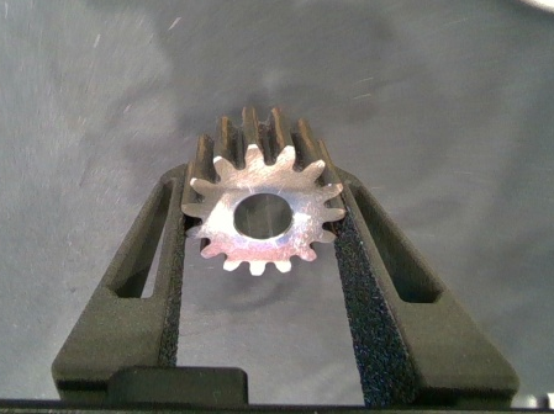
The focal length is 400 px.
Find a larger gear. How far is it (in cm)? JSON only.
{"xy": [268, 179], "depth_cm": 10.1}
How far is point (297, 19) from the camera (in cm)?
12.2
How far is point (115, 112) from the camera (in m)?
0.134
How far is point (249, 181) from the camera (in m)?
0.102
